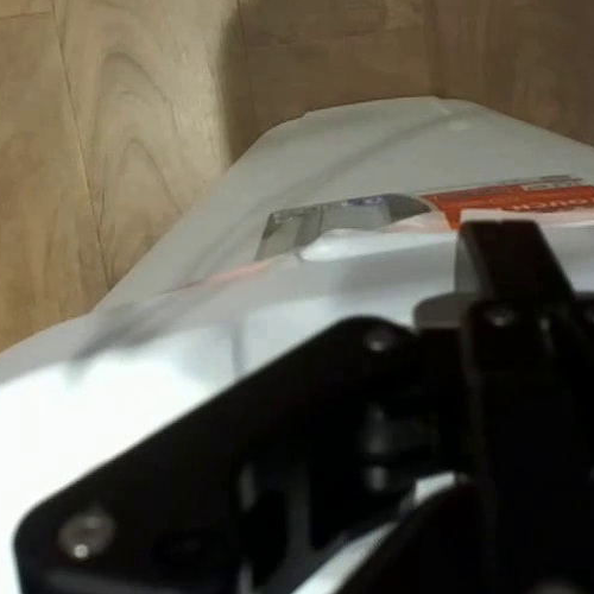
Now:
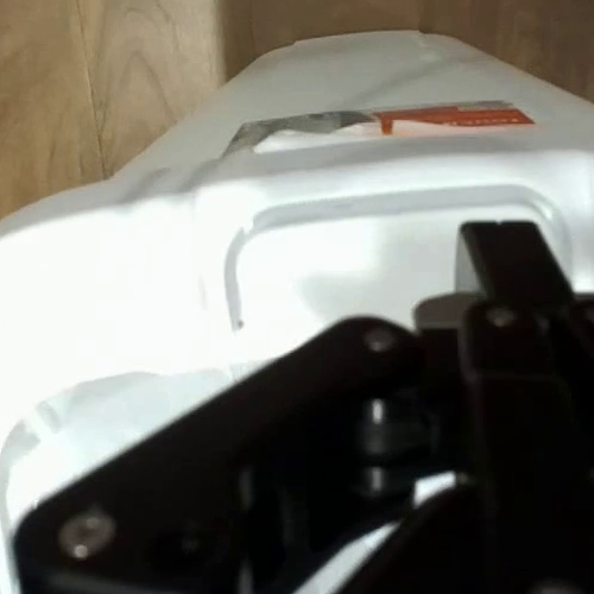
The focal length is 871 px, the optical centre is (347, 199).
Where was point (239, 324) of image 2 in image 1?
hidden
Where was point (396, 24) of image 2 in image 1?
[406, 93]
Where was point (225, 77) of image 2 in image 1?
[230, 158]
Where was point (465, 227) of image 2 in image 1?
moved
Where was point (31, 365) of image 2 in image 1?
hidden
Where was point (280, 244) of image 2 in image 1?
hidden
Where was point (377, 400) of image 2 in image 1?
on the gripper
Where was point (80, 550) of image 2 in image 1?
on the gripper
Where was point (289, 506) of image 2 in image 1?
on the gripper
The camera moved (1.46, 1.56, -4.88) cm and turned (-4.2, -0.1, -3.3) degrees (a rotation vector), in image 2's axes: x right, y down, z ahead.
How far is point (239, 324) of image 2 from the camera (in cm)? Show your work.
Match in image 1: hidden, so can't triangulate
Depth ≈ 22.5 cm
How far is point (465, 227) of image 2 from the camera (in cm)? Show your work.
Match in image 1: it moved, so can't triangulate
Depth ≈ 16.5 cm
